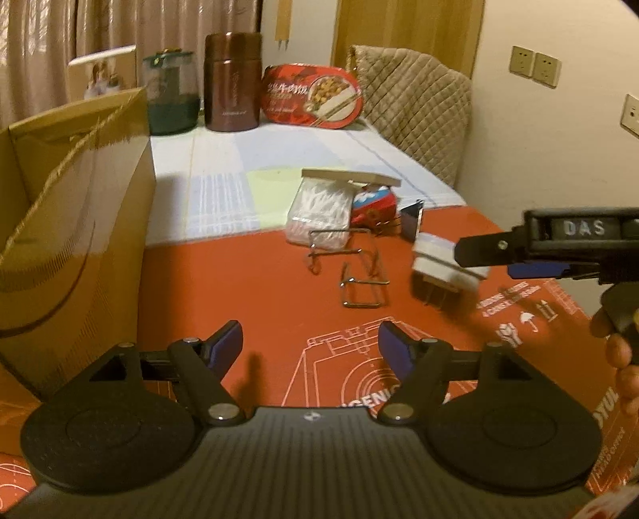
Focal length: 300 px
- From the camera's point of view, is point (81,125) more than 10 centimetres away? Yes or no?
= Yes
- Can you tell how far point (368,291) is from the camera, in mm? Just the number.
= 240
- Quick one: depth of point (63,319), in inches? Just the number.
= 3.2
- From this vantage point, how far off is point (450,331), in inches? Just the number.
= 8.3
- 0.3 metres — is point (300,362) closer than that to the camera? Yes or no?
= Yes
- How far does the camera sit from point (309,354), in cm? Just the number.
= 18.9
